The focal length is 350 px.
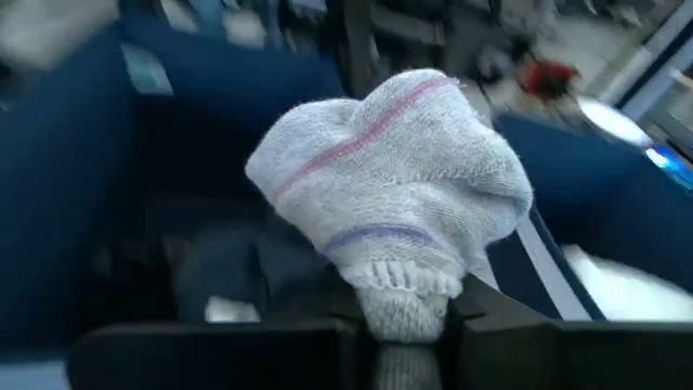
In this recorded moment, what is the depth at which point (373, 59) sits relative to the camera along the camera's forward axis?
0.710 feet

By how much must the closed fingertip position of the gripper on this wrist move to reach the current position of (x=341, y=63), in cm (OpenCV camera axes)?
(-1.4, -10.7, 12.3)

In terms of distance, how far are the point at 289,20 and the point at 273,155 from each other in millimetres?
207

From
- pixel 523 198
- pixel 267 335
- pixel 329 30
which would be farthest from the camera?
pixel 329 30

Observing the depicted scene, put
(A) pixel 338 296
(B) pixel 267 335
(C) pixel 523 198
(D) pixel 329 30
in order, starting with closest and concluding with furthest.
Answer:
(B) pixel 267 335
(A) pixel 338 296
(C) pixel 523 198
(D) pixel 329 30

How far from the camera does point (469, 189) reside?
89 millimetres

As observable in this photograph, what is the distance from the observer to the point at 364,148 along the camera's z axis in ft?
0.300

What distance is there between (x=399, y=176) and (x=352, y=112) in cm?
2.5

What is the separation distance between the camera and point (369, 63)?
21.3cm

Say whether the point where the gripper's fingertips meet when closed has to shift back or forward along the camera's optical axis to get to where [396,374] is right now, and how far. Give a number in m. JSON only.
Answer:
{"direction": "back", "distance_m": 0.045}

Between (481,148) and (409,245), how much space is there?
31 mm

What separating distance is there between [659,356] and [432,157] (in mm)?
59

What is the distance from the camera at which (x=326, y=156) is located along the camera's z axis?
93mm

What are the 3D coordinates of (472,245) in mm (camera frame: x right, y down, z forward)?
(31, 12, 86)

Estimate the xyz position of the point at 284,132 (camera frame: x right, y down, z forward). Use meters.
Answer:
(-0.017, -0.018, 0.099)

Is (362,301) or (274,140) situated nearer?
(362,301)

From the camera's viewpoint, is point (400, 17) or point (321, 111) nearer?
point (321, 111)

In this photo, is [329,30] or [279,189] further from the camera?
[329,30]

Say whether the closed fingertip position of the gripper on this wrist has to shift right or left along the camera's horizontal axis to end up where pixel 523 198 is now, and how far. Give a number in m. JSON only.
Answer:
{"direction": "right", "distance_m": 0.038}

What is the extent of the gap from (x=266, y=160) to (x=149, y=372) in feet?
0.232

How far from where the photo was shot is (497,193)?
0.300ft

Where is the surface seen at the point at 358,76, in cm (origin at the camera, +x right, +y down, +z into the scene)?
(0.8, -7.3, 21.3)

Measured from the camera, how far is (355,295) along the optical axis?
0.226 feet

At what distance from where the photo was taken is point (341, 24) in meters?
0.224

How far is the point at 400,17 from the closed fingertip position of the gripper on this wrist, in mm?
198

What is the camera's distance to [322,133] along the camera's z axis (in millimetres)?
96

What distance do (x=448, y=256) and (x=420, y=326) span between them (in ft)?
0.064
